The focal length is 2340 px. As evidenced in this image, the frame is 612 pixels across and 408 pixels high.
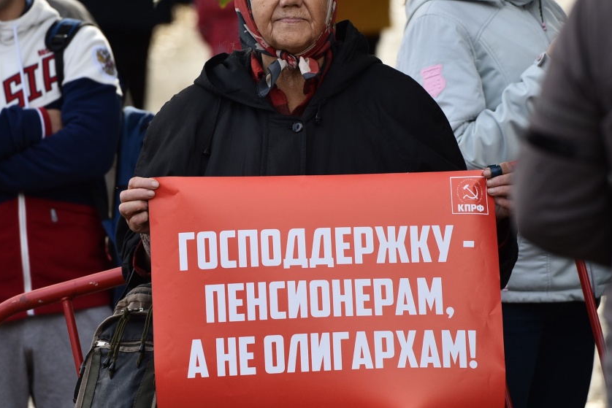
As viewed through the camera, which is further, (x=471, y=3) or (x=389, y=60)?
(x=389, y=60)

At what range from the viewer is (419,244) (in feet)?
19.3

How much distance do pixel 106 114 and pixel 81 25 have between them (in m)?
0.46

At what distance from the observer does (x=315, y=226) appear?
5864mm

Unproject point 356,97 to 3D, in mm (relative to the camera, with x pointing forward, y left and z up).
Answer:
(6061, -130, 277)

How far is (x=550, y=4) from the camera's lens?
7.87 metres

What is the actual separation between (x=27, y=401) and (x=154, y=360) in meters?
2.35

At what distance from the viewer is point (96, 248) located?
816 centimetres

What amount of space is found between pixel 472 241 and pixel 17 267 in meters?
2.47

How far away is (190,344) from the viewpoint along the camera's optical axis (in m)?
5.78

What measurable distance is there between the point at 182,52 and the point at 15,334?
2030 centimetres

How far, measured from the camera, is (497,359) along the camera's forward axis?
5874 millimetres

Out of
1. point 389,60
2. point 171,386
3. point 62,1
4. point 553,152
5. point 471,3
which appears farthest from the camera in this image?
point 389,60

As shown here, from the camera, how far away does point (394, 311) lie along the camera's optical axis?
5.84m

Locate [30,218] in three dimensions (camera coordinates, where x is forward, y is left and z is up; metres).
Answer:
(7.95, 0.94, -0.05)

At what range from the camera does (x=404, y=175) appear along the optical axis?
233 inches

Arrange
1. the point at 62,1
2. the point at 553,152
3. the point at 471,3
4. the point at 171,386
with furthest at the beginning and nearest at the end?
1. the point at 62,1
2. the point at 471,3
3. the point at 171,386
4. the point at 553,152

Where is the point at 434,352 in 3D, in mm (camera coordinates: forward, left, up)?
(5842, -322, -372)

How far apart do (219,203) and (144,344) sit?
1.33ft

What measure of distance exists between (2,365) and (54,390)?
23cm

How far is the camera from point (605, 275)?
7316 mm

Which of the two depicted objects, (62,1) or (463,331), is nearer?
(463,331)

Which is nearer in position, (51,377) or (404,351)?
(404,351)
